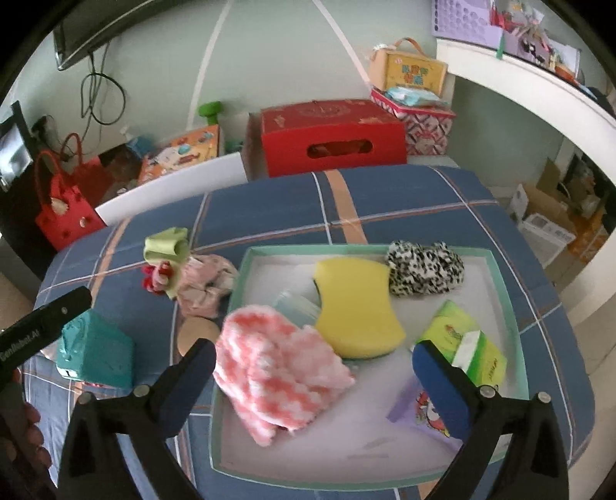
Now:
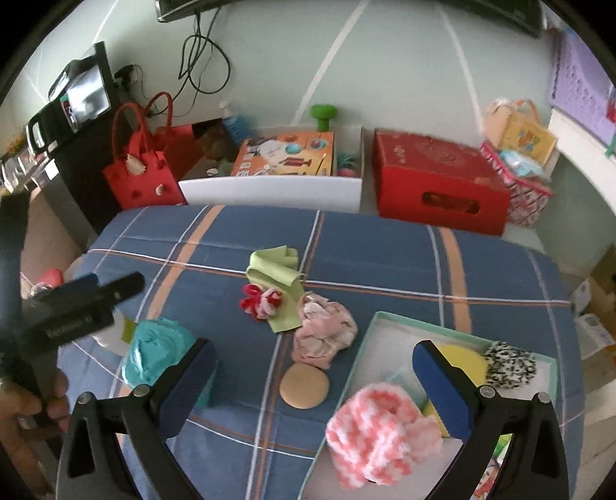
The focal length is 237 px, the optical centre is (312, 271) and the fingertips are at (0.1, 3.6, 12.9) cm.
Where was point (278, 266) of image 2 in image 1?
[165, 241]
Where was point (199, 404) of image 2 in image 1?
[124, 383]
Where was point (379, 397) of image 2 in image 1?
[250, 321]
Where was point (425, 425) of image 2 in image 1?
[305, 340]
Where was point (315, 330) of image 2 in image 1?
[191, 280]
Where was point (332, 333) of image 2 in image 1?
[209, 280]
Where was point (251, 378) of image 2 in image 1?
[158, 348]
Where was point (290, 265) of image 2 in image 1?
[179, 240]
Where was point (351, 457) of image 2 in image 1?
[236, 395]
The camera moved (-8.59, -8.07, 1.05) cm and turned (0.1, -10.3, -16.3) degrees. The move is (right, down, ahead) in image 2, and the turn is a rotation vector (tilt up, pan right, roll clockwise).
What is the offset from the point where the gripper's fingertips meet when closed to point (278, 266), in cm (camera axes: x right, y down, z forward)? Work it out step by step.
In image 1: (165, 241)
Lens distortion: too large to triangulate
Estimated depth ≈ 28.3 cm
Right of the camera = (x - centre x) * depth / focal length = (278 - 312) * 28.3 / 237 = -4.1 cm
Down from the camera = (y - centre y) * depth / focal length = (266 - 271) * 28.3 / 237 = -0.6 cm
Offset = (right, down, depth) - fingertips = (-4.1, -0.6, 28.3) - (0.1, 3.6, 12.9) = (-4.2, -4.2, 15.4) cm
Is that point where the fingertips would close? no
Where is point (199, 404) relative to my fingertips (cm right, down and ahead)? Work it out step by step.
In image 1: (124, 383)
Lens distortion: too large to triangulate
Estimated depth ≈ 21.2 cm
Right of the camera ≈ -12.5 cm
Down from the camera ≈ 14.9 cm
Offset = (right, down, depth) - fingertips = (-12.5, 14.9, 21.2) - (0.1, 3.6, 12.9) = (-12.6, 11.3, 8.3) cm
Is that point where the fingertips would close? no
